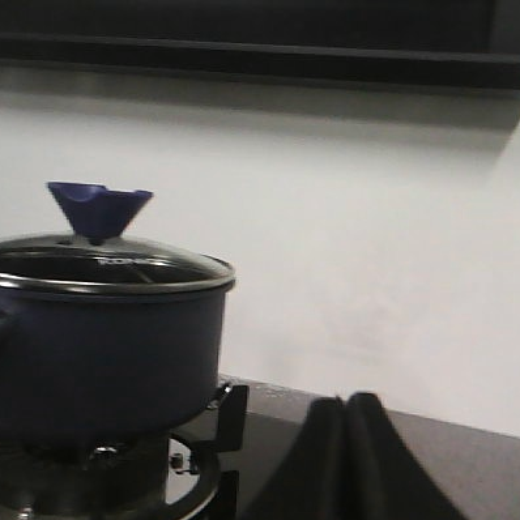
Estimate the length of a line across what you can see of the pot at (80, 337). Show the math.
True span ≈ 14.6 cm
Opposite edges: (61, 444), (94, 185)
Apparent span = √((94 - 61)² + (444 - 185)²) = 261 px
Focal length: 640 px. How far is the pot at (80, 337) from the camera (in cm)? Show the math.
Distance = focal length · true span / apparent span = 640 · 14.6 / 261 = 35.8 cm
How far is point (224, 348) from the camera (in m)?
0.664
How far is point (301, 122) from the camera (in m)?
0.616
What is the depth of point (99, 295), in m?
0.324
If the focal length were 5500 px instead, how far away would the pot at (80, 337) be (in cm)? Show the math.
Distance = focal length · true span / apparent span = 5500 · 14.6 / 261 = 307.7 cm
